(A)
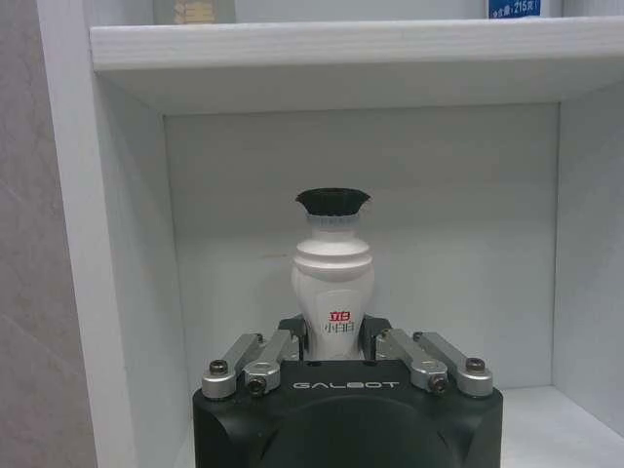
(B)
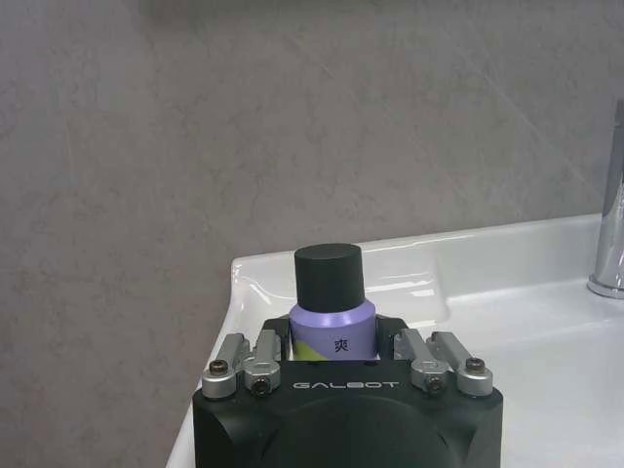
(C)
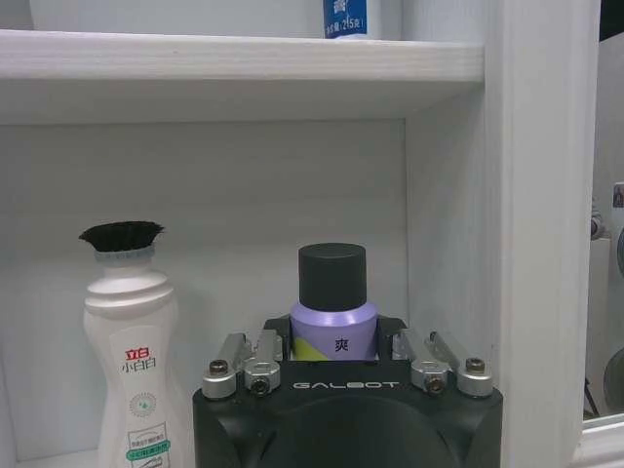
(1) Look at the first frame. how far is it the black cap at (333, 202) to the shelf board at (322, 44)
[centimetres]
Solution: 6.9 cm
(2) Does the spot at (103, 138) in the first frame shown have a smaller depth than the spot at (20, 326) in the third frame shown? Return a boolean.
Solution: True
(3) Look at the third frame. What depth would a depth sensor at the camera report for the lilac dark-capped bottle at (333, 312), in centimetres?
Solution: 18.0 cm
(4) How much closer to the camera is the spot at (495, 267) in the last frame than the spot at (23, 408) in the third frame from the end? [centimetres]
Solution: 8.5 cm
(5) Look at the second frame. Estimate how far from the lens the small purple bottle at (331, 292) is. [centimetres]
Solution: 18.0 cm
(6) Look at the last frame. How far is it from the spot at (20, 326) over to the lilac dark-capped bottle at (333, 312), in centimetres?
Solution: 18.9 cm
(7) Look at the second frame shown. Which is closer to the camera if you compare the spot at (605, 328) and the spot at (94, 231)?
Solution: The spot at (605, 328)
